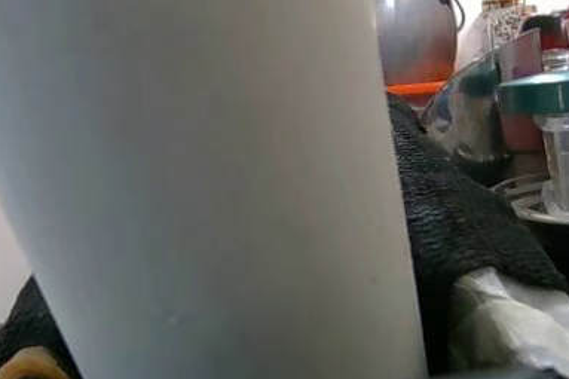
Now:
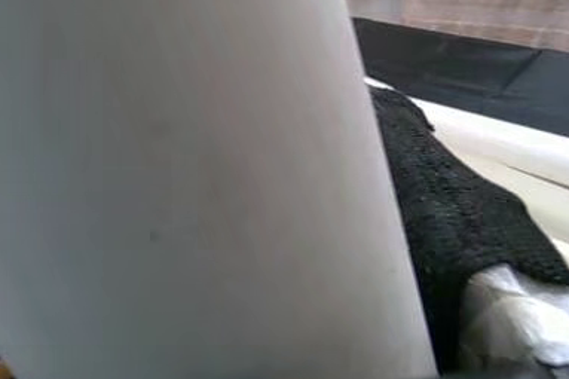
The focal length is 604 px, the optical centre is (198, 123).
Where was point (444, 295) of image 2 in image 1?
on the gripper
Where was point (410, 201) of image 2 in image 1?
on the gripper
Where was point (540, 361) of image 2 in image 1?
on the gripper
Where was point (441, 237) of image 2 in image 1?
on the gripper
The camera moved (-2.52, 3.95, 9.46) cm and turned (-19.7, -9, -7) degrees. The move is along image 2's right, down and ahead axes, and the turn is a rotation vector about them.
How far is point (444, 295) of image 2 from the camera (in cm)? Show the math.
In image 1: it moves with the camera, so can't triangulate
Estimated depth: about 6.9 cm
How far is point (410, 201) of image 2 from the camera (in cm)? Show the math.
In image 1: it moves with the camera, so can't triangulate
Estimated depth: about 7.4 cm
